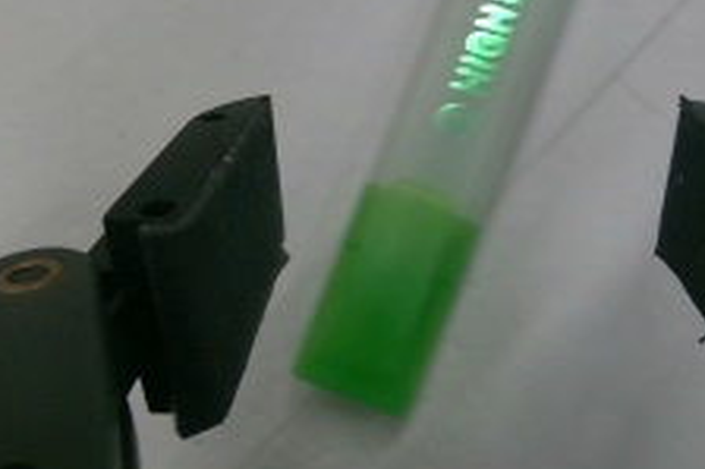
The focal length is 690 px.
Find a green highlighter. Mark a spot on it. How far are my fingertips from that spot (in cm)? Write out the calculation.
Where the fingertips would meet: pixel (458, 184), depth ≈ 10.8 cm
Green highlighter: pixel (464, 111), depth ≈ 13.2 cm
Forward = object depth - fingertip depth = 13.2 - 10.8 = 2.4 cm
Right of the fingertips ≈ 0.2 cm
Down from the fingertips ≈ -1.5 cm
Distance = sqrt(forward^2 + right^2 + down^2) = sqrt(2.4^2 + 0.2^2 + (-1.5)^2) = 2.8 cm
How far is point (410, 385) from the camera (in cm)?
12.7
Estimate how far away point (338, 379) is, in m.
0.126
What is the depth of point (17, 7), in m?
0.151
